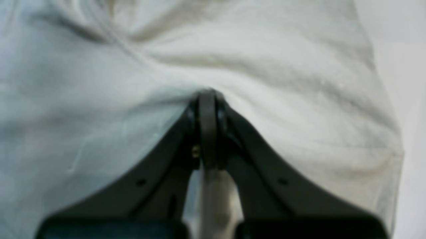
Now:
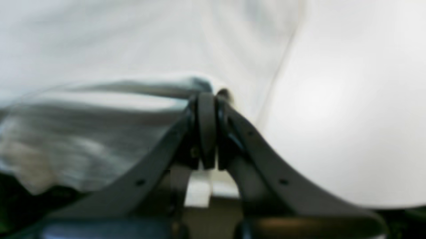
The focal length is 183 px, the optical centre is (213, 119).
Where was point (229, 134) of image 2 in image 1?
on the gripper
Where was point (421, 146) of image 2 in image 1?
out of view
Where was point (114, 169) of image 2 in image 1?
out of view
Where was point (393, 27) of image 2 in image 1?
out of view
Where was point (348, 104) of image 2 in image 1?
out of view
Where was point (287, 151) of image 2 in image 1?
out of view
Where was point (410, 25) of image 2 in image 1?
out of view
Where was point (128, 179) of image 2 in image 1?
on the gripper
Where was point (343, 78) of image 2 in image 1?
out of view
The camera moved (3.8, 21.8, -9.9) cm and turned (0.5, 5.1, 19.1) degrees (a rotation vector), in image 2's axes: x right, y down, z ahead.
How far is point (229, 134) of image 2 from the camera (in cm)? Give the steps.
Match in image 1: it moves with the camera, so can't triangulate
Depth ≈ 8.7 cm
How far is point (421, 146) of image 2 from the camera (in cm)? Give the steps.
Match in image 1: out of view, so can't triangulate
Depth ≈ 19.7 cm
